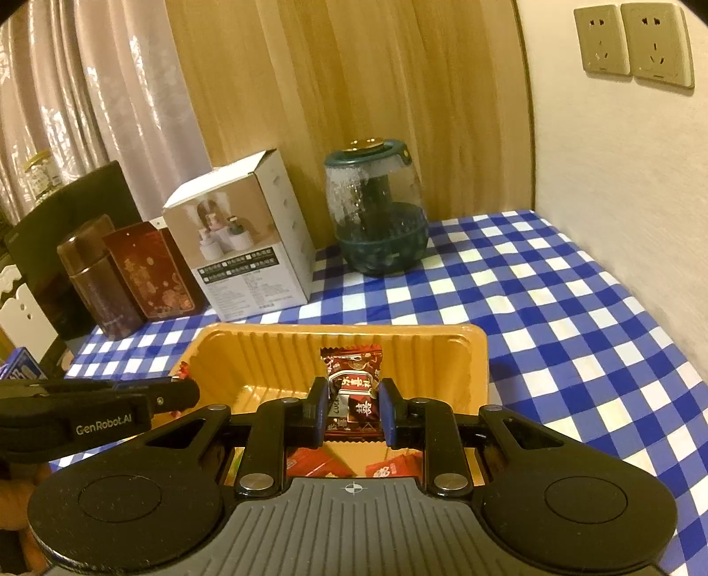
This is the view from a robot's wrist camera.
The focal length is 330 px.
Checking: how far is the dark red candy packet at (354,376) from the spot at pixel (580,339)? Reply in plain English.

Roughly 26.3 centimeters.

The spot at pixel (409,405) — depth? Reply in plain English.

It's about 9.9 centimeters away.

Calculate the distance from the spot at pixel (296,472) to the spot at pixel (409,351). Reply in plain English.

It's about 12.6 centimeters.

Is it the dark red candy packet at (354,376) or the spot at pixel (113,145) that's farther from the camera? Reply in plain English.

The spot at pixel (113,145) is the more distant one.

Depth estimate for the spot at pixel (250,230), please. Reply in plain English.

36.0 centimeters.

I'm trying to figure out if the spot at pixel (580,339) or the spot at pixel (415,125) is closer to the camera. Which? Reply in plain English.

The spot at pixel (580,339) is closer.

